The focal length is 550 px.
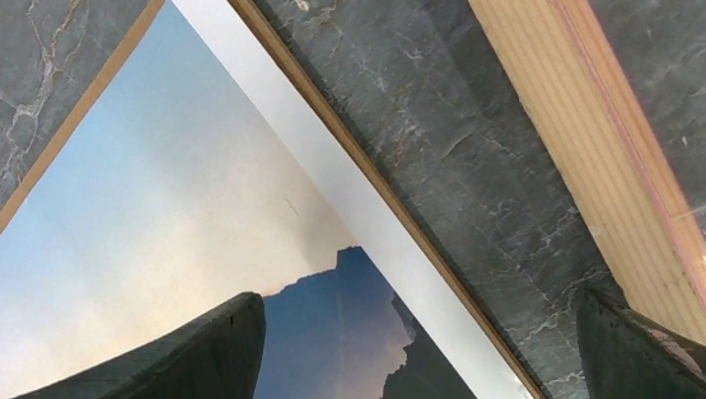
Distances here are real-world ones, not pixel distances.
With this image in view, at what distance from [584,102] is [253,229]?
0.11 m

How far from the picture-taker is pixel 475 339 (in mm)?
159

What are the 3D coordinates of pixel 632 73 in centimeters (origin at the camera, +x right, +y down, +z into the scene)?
(6.5, -2.9, 12.2)

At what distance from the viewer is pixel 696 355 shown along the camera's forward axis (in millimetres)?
89

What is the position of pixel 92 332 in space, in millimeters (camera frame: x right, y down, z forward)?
(-109, 57, 244)

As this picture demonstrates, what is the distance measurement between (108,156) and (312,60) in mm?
88

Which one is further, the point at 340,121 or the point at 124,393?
the point at 340,121

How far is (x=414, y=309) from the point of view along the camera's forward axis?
16.6 centimetres

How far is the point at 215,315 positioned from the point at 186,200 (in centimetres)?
7.8

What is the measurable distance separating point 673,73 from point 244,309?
0.11 m

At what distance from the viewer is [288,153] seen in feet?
0.56

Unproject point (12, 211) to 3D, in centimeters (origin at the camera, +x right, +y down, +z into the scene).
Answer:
(-13.5, 0.6, 23.9)

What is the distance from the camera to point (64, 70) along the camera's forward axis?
207mm

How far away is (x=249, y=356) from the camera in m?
0.14

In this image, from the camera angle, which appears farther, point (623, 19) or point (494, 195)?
point (494, 195)

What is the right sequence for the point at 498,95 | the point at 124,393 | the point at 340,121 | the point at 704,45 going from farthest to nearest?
the point at 340,121 → the point at 498,95 → the point at 704,45 → the point at 124,393

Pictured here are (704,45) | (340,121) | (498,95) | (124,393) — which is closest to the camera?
(124,393)

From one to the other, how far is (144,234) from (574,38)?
0.528 ft

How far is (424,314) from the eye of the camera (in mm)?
164

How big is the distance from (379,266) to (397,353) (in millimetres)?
31

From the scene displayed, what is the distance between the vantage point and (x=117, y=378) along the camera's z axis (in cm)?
9.3

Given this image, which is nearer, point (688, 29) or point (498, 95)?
point (688, 29)

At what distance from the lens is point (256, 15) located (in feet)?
0.53
